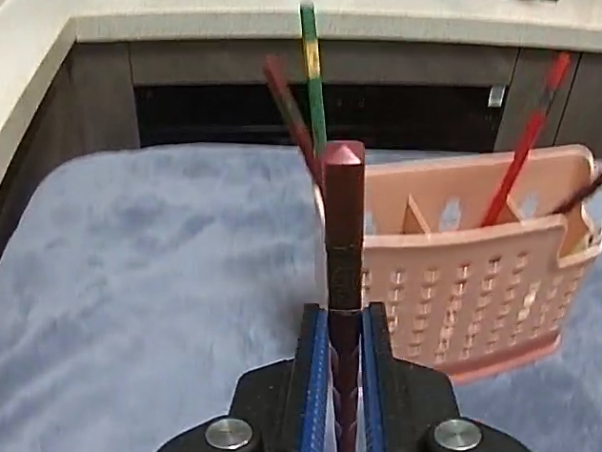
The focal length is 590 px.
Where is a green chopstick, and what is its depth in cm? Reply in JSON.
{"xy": [307, 23], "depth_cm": 31.2}
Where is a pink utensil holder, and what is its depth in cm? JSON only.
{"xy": [476, 303], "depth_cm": 34.5}
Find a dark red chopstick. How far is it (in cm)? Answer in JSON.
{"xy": [291, 122], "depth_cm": 31.2}
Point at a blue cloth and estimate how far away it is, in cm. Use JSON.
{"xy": [149, 277], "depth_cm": 45.0}
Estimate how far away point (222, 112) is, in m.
0.887
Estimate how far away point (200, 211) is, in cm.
52.7
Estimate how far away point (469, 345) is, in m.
0.372
